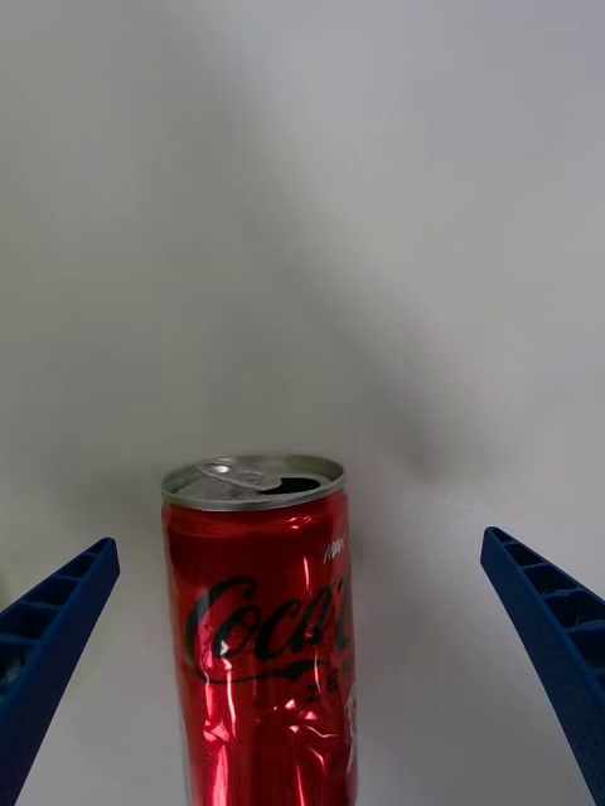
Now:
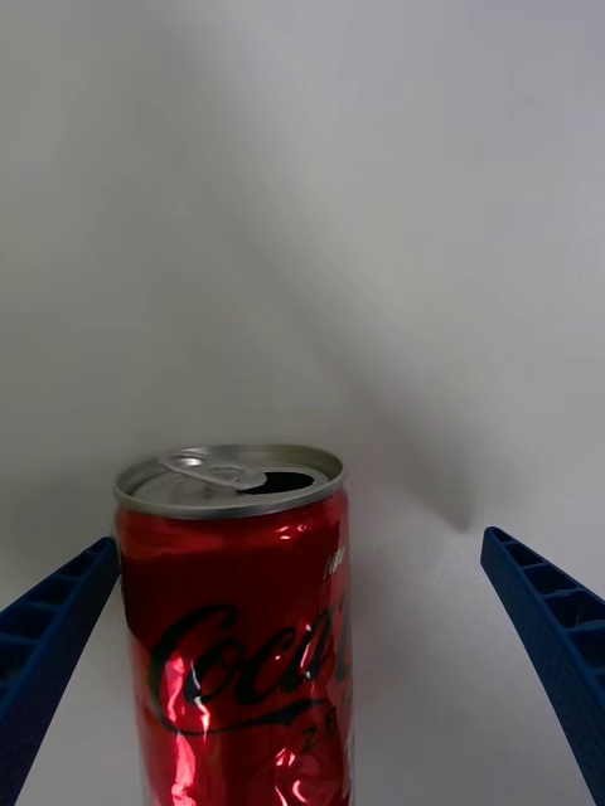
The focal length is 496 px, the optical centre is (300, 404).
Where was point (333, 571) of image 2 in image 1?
[332, 557]
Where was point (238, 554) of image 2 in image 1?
[256, 538]
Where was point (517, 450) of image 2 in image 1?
[504, 462]
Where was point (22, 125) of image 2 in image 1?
[91, 198]
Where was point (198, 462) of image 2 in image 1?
[227, 469]
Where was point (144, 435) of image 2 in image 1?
[183, 445]
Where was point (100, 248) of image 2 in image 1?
[150, 293]
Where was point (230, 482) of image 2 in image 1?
[252, 485]
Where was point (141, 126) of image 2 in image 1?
[184, 195]
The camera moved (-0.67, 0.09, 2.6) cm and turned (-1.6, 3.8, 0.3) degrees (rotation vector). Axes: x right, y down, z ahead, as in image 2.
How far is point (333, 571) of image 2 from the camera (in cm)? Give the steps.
Match in image 1: (332, 557)
Lens distortion: small
Corrected for the turn = (332, 557) rotated by (1.6, -3.8, -0.3) degrees = (300, 542)
Disparity in x = 300 - 333 = -33 px
Pixels from centre = 300 - 300 = 0 px
Depth = (focal length * move right - pixels from centre * move ahead) / disparity = (496 * (-0.67) - 0 * 2.6) / (-33) = (-332.32 - 0) / (-33) = -332.32 / (-33) = 10.1 cm
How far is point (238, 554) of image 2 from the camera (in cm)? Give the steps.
Match in image 1: (256, 538)
Lens distortion: small
Corrected for the turn = (256, 538) rotated by (1.6, -3.8, -0.3) degrees = (224, 525)
Disparity in y = 525 - 554 = -29 px
Pixels from centre = 525 - 404 = 121 px
Depth = (focal length * move down - pixels from centre * move ahead) / disparity = (496 * 0.09 - 121 * 2.6) / (-29) = (44.64 - 314.6) / (-29) = -269.96 / (-29) = 9.3 cm
